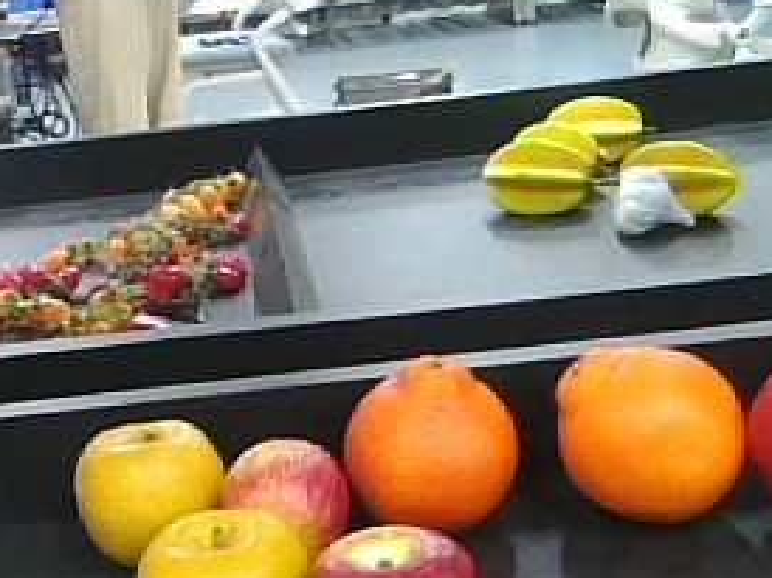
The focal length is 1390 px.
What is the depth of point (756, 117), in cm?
158.2
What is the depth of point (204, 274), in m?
1.216
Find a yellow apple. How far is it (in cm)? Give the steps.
Position in the image: (145, 475)
Opposite edges: (84, 523), (203, 433)
Apparent size = sqrt((203 - 84)**2 + (523 - 433)**2) = 149 px
True size ~ 8.1 cm
Distance from the camera = focal length * true size / apparent size = 1390 * 8.1 / 149 = 75.6 cm
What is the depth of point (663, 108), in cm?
157.2
